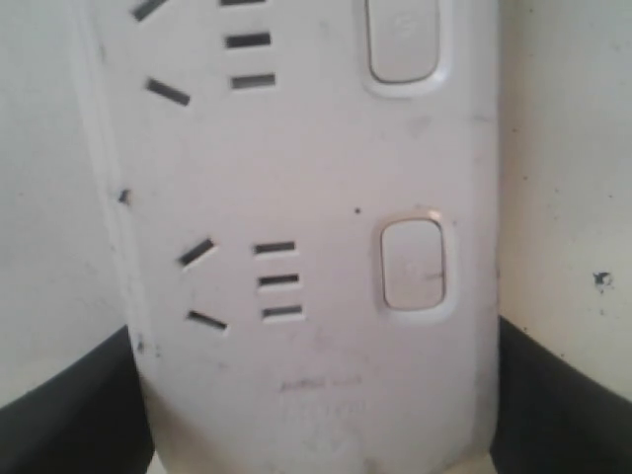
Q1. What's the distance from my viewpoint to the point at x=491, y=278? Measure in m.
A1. 0.088

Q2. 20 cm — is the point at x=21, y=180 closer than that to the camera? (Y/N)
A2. Y.

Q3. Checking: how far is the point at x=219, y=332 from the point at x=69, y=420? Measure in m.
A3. 0.026

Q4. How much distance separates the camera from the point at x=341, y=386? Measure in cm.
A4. 9.1

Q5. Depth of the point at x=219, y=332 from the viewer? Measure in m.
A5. 0.088

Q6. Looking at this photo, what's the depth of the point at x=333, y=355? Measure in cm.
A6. 9.0

